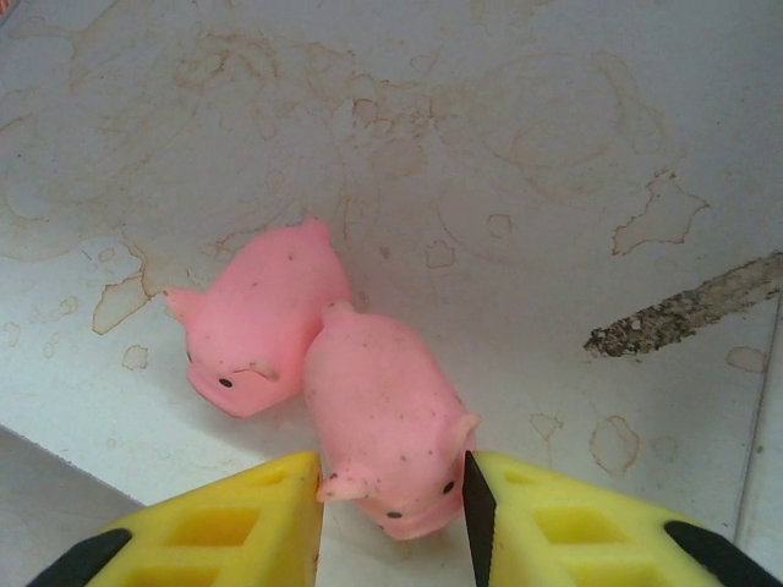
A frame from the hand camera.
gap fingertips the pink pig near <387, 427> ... 0.011m
